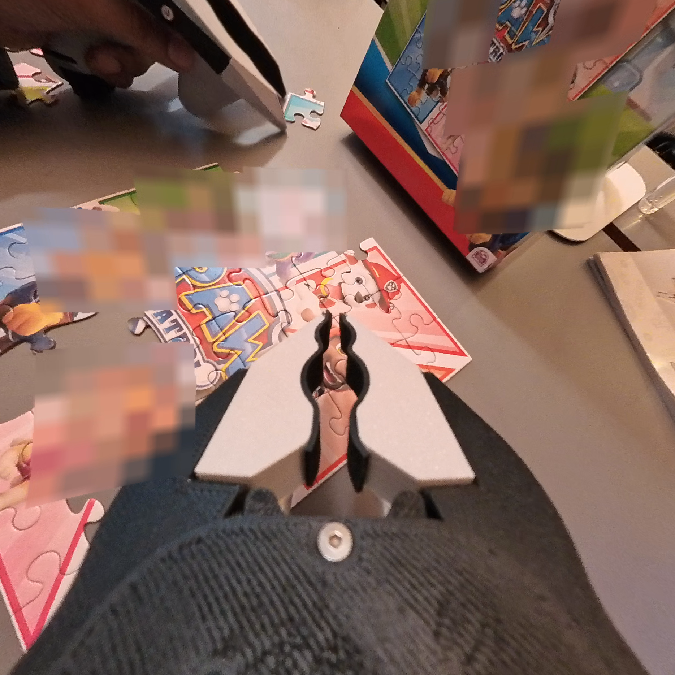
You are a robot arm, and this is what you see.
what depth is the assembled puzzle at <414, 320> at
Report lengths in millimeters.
208
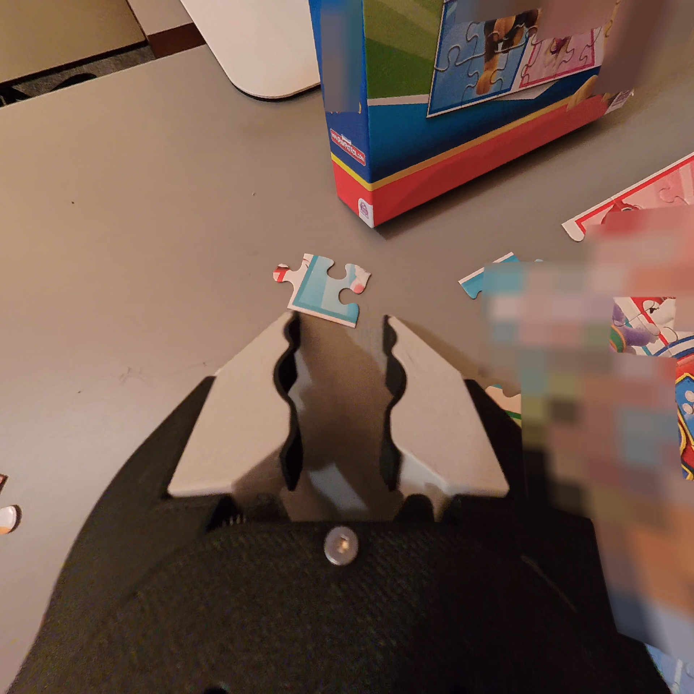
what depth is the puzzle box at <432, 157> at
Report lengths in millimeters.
137
